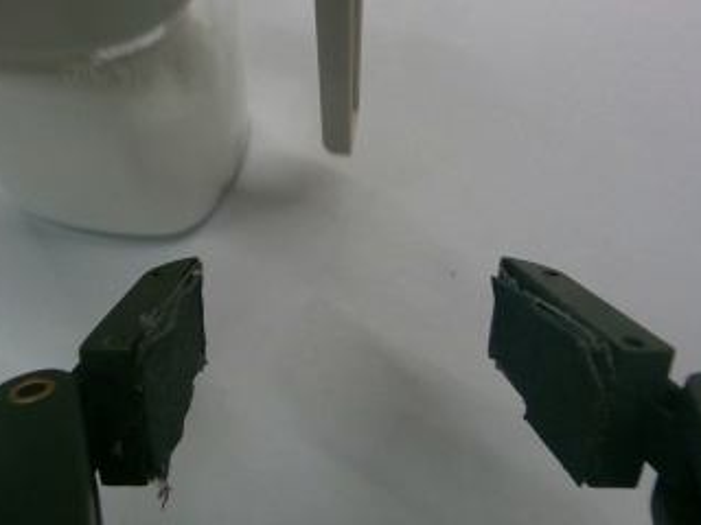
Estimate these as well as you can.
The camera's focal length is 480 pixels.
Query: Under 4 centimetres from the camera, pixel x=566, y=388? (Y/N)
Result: N.
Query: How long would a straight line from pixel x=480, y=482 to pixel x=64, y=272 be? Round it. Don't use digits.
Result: Thirteen centimetres.
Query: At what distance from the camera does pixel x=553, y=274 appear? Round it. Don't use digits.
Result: Nine centimetres.
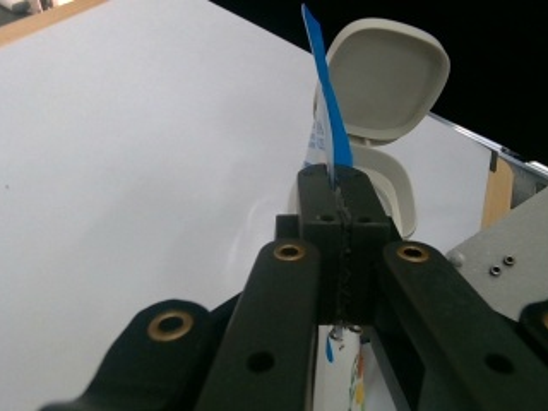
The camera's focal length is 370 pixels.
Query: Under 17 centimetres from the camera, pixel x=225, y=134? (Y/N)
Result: N.
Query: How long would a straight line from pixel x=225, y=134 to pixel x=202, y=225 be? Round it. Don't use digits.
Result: Eleven centimetres.
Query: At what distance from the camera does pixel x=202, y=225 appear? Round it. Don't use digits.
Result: Thirty-one centimetres.
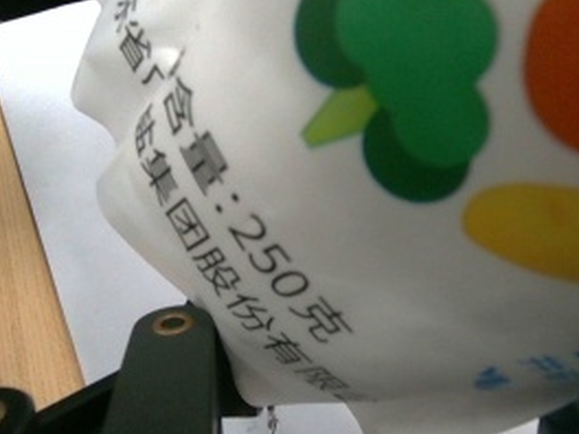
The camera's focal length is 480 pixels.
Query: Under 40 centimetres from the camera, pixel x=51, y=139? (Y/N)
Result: Y.
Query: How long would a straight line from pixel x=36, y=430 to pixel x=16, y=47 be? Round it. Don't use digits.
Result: Thirty-one centimetres.
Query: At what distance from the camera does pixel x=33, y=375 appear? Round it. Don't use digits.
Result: Seventeen centimetres.
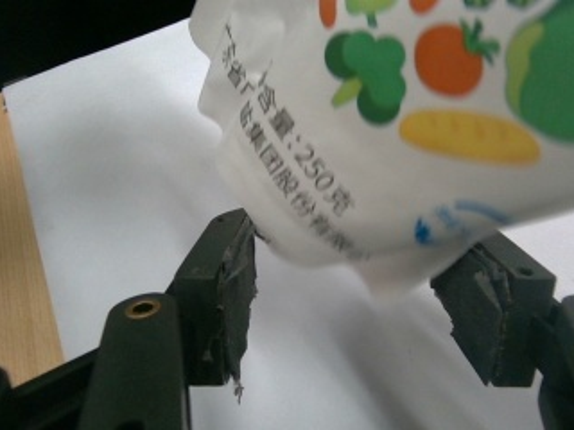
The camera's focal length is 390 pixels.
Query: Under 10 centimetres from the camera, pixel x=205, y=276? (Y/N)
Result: Y.
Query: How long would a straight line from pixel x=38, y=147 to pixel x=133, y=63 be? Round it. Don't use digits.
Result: Ten centimetres.
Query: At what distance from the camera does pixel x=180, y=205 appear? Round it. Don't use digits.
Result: Nineteen centimetres.
